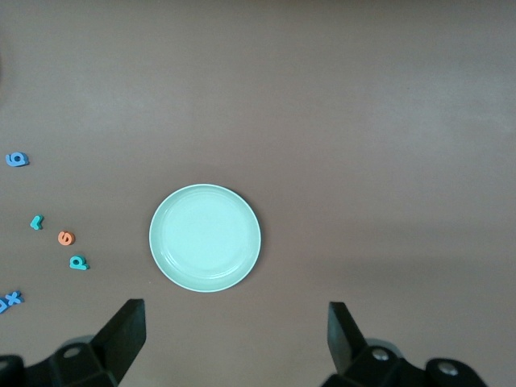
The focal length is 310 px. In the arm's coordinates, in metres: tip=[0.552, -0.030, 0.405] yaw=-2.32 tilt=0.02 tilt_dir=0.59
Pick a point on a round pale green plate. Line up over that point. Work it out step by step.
Round pale green plate: at (205, 239)
Where the gripper would land: (256, 202)
Offset right in the picture ~ -0.096 m
Offset up in the picture ~ -0.067 m
Picture right, in the arm's axes = (cos(yaw), sin(yaw)) = (cos(-2.32), sin(-2.32)) = (-0.681, -0.732)
Picture up, in the arm's axes = (-sin(yaw), cos(yaw)) = (0.732, -0.681)
Move = offset right * picture right + offset up * picture up = -0.096 * (-0.681, -0.732) + (-0.067) * (0.732, -0.681) = (0.016, 0.116) m
Goal = tip + move = (0.552, -0.030) + (0.016, 0.116) = (0.568, 0.086) m
Distance to move = sqrt(0.016**2 + 0.116**2) = 0.117 m
Lined up already (within 0.02 m)? 0.117 >= 0.02, so no
